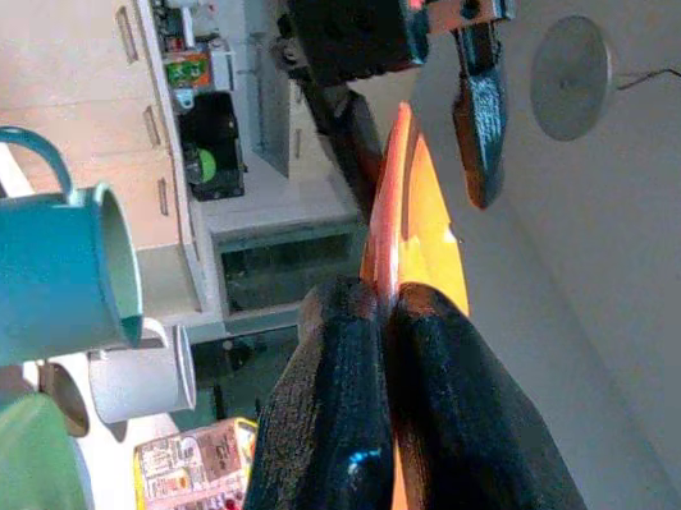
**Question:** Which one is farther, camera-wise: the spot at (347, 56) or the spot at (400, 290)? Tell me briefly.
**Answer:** It would be the spot at (347, 56).

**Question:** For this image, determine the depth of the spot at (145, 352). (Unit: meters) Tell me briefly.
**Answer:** Maybe 0.45 m.

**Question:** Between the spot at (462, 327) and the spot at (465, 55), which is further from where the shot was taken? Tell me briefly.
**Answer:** The spot at (465, 55) is further.

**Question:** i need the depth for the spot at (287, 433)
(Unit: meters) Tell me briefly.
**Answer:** 0.06 m or so.

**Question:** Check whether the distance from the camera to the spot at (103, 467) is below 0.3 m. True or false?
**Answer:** False

